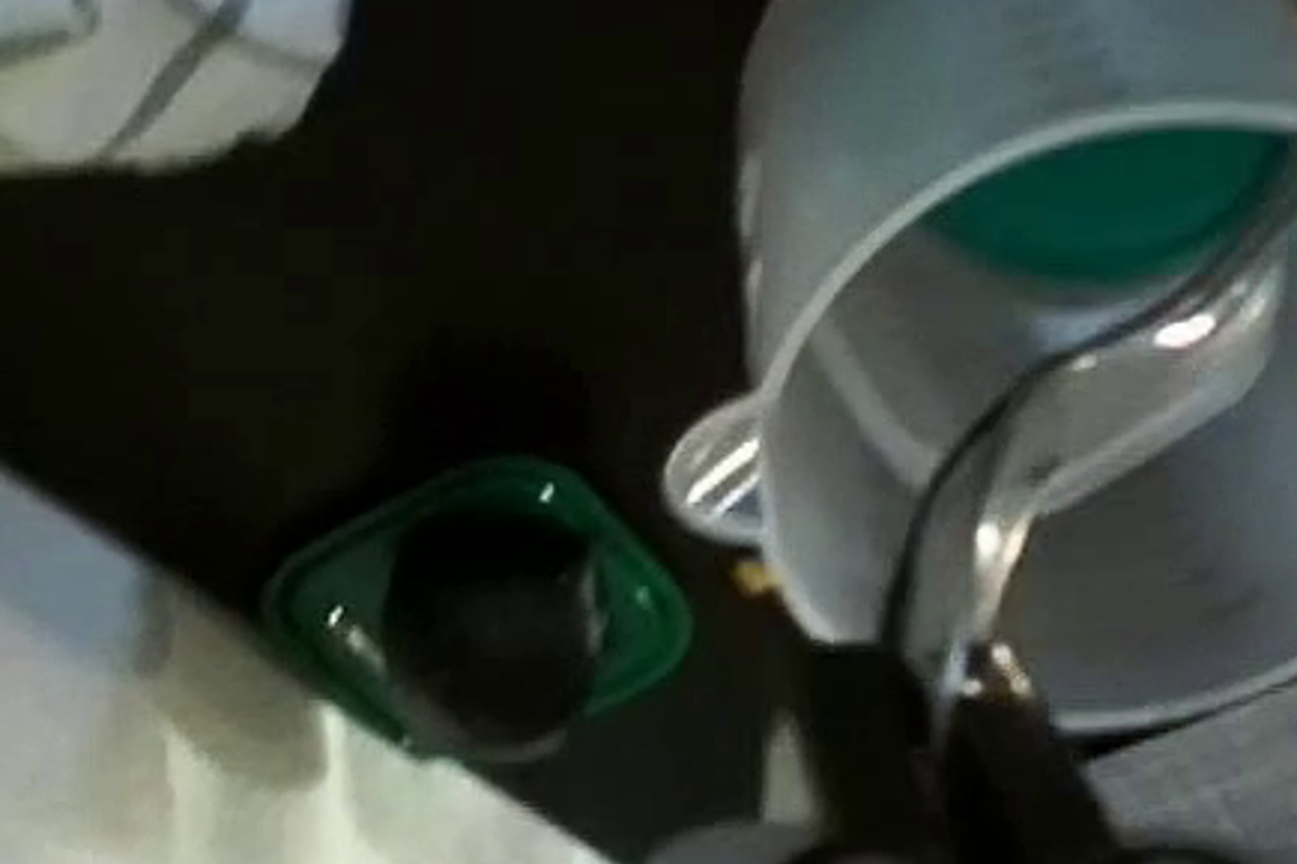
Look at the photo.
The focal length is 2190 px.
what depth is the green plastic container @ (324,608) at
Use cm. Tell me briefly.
53.4cm, roughly.
